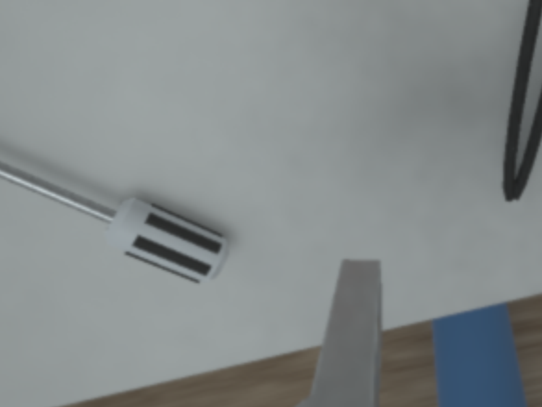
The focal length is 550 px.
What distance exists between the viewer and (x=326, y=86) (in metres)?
0.19

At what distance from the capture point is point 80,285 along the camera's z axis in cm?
28.7

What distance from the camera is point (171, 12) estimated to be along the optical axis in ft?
0.58

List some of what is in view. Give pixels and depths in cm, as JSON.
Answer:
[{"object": "screwdriver", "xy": [128, 226], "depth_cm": 22.5}]

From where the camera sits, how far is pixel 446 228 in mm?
225

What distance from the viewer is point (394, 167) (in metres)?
0.21

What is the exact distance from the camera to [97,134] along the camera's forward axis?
21.9 centimetres
